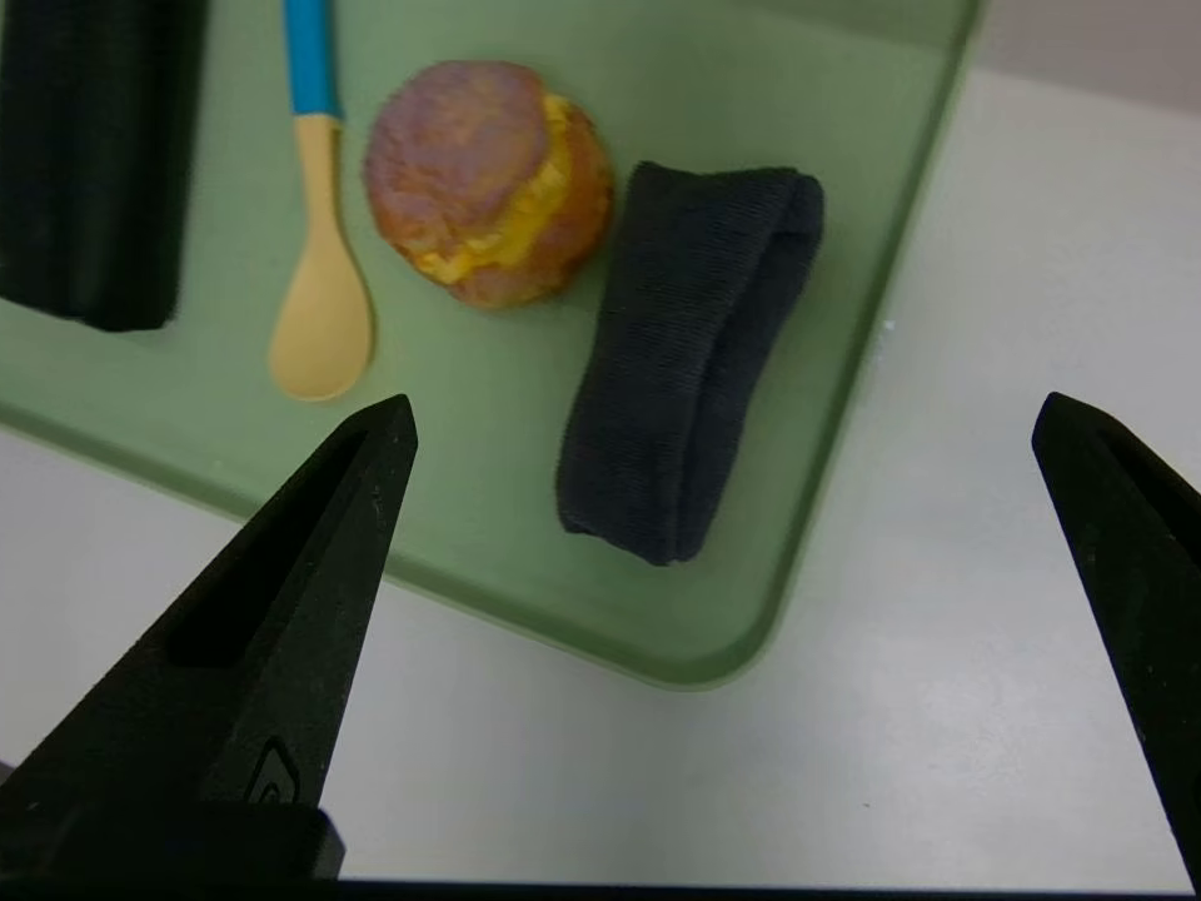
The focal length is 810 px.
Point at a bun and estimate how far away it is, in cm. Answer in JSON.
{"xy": [487, 170], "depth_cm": 23.6}
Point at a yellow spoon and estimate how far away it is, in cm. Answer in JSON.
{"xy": [320, 352], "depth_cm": 30.3}
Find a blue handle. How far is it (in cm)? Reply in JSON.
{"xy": [309, 58], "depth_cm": 28.9}
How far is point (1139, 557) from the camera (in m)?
0.09
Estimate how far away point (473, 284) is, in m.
0.26
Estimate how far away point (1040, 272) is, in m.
0.26
